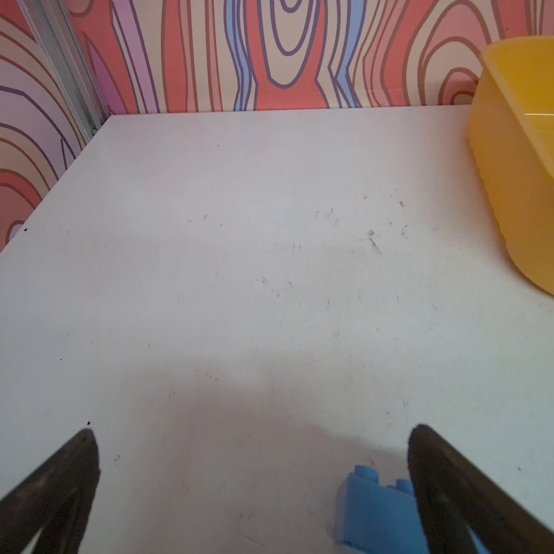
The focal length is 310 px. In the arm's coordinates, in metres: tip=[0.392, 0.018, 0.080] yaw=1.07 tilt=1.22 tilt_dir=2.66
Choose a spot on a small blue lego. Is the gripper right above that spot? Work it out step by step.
Small blue lego: at (377, 512)
Spot straight below the gripper: (257, 496)
Error right in the image ≈ 0.046 m
Error up in the image ≈ -0.010 m
Image right, in the arm's axes = (cos(yaw), sin(yaw)) = (cos(1.07), sin(1.07)) = (0.480, 0.877)
Image up, in the arm's axes = (-sin(yaw), cos(yaw)) = (-0.877, 0.480)
Move = error right × image right + error up × image up = 0.046 × (0.480, 0.877) + (-0.010) × (-0.877, 0.480) = (0.031, 0.036) m
New position = tip + move = (0.392, 0.018) + (0.031, 0.036) = (0.423, 0.054) m
Distance to move = √(0.031² + 0.036²) = 0.048 m
Lined up (within 0.02 m)? 0.048 ≥ 0.02, so no
